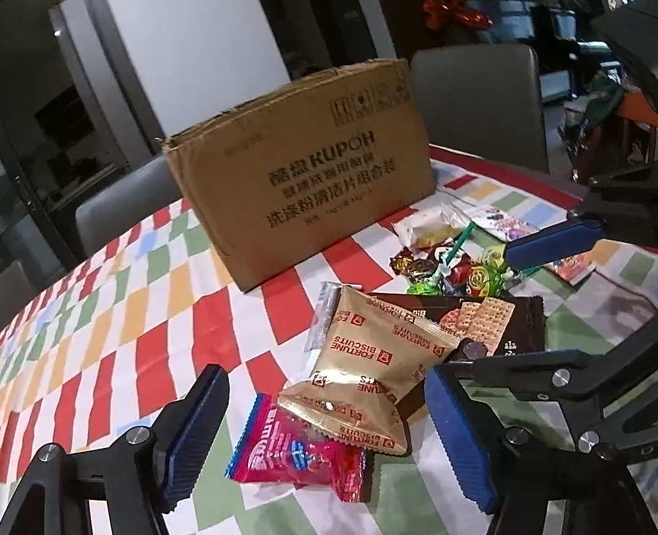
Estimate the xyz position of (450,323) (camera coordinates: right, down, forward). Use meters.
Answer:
(0.068, 0.031, 0.178)

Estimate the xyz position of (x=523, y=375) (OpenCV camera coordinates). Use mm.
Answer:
(75, 41, 108)

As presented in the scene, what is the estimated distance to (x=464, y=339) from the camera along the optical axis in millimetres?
167

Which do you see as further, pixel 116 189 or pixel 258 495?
pixel 116 189

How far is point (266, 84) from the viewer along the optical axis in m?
1.304

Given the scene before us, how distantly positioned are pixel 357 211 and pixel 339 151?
0.063 m

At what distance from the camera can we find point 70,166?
2.754m

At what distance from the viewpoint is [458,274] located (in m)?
0.217

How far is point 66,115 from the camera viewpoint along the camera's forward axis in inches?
96.65

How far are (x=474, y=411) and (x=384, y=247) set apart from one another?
229mm

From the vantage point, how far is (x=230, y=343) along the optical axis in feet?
0.866

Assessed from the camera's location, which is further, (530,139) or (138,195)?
(138,195)

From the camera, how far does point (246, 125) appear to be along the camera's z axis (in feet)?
0.786

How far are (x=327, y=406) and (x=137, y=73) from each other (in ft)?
4.853

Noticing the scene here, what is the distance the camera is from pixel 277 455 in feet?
0.474

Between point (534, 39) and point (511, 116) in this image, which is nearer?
point (511, 116)

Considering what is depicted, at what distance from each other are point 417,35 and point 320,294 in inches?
105.75

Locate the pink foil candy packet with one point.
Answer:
[300,454]
